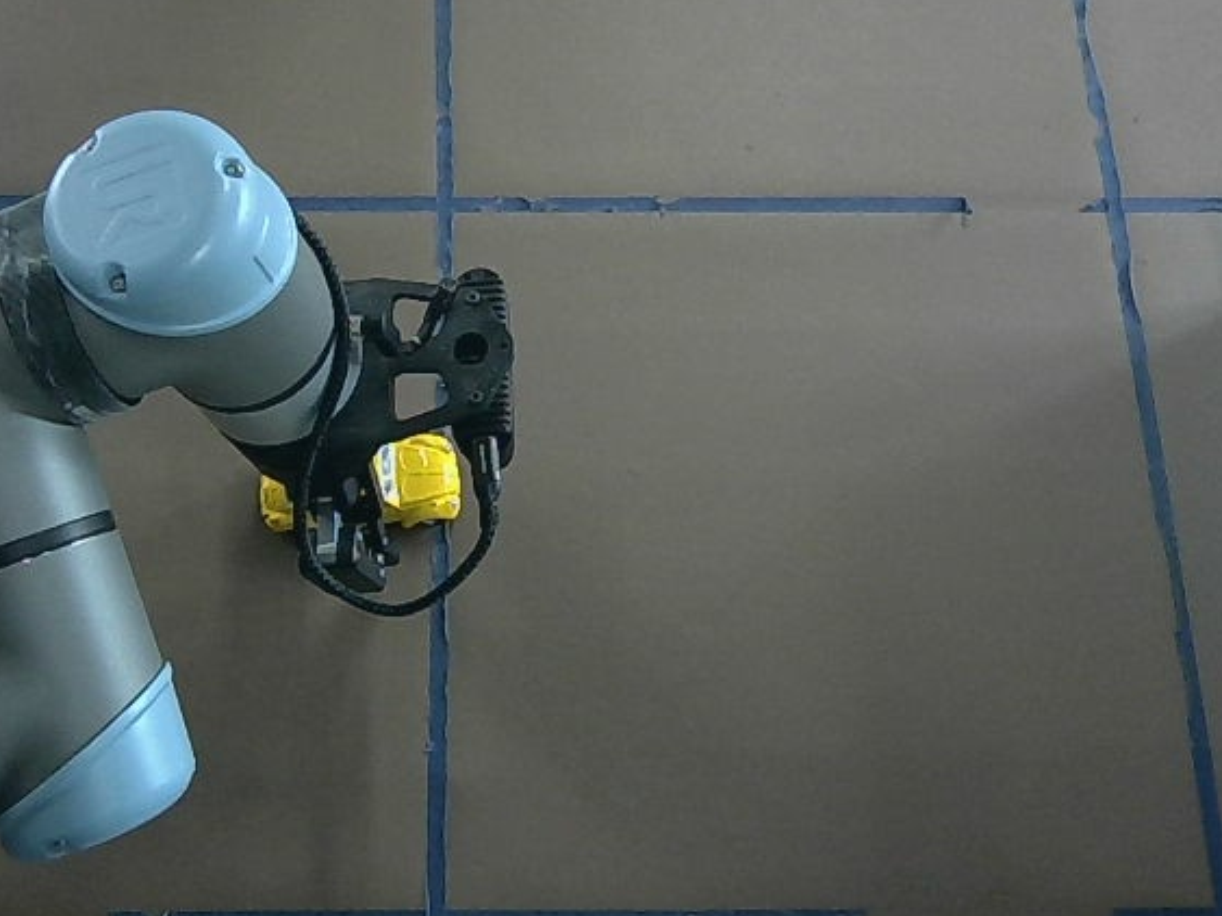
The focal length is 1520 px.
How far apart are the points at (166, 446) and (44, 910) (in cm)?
24.9
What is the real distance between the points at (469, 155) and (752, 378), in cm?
21.4
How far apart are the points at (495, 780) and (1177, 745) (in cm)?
35.6
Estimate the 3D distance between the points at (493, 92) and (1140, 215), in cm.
39.2
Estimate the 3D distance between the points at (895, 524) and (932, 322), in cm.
12.4
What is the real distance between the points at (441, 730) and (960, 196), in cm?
43.7
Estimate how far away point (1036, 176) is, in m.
0.904
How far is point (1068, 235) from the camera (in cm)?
89.4
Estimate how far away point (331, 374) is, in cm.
60.5
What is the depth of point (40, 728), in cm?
52.7
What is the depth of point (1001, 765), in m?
0.788
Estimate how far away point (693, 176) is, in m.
0.904
